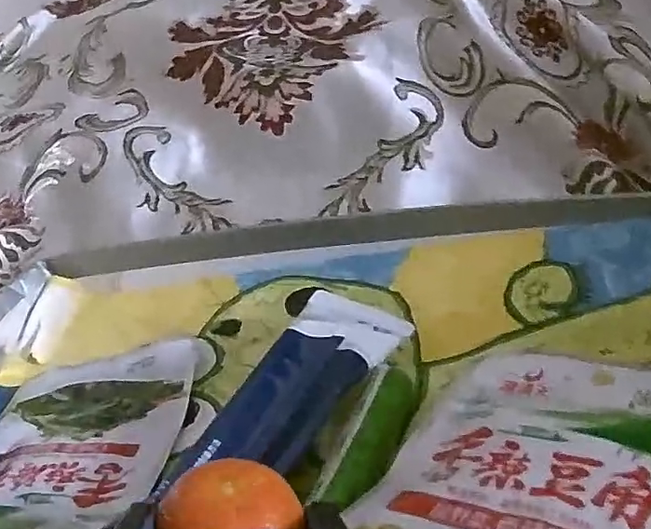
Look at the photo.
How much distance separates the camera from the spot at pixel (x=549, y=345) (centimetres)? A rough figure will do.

The depth is 27 cm.

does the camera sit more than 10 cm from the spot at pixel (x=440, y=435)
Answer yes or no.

Yes

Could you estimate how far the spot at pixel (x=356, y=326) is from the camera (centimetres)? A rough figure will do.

Somewhere near 27 cm.

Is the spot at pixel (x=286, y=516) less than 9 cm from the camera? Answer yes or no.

No

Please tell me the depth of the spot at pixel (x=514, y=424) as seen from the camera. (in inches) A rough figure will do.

Roughly 8 in from the viewpoint.

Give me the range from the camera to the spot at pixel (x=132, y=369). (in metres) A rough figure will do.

About 0.31 m from the camera.

